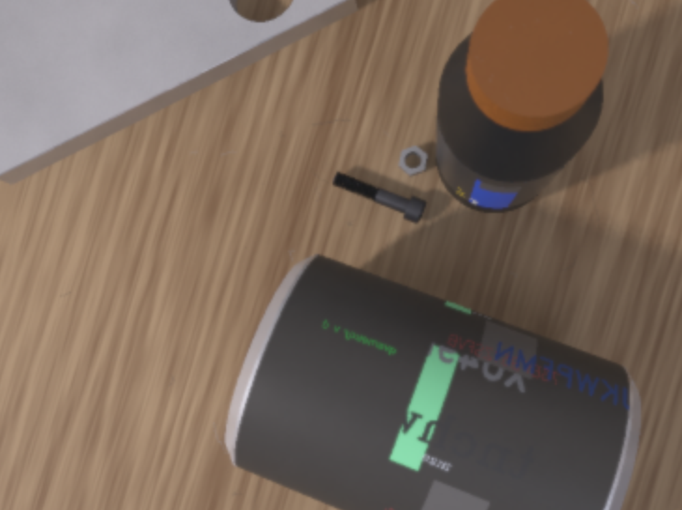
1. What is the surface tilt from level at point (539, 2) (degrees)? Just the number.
0
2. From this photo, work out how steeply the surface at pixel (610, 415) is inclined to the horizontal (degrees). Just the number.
37
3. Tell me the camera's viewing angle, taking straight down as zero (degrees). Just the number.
8
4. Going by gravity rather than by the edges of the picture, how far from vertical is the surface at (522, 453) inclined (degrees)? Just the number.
83
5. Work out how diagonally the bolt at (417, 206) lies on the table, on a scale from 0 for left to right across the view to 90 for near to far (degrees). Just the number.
23
